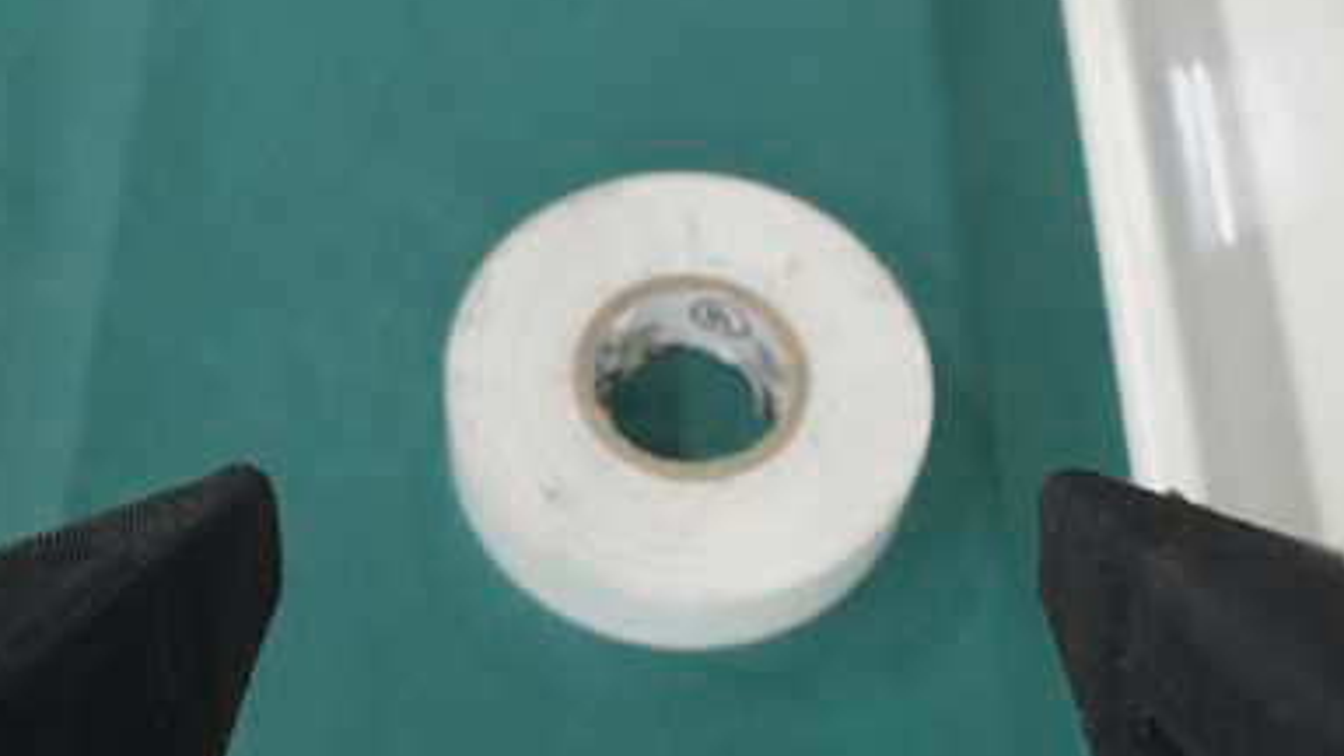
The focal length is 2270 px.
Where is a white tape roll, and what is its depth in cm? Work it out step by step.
Pixel: (726, 551)
Edges: (446, 411), (929, 411)
Apparent span = 929 − 446 = 483 px
True span ≈ 7.3 cm
Depth = focal length × true span ÷ apparent span = 2270 × 7.3 ÷ 483 = 34.3 cm
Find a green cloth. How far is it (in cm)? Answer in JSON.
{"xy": [89, 85], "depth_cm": 38.0}
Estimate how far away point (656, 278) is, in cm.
35.4
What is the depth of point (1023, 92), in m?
0.393
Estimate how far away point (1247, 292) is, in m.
0.378
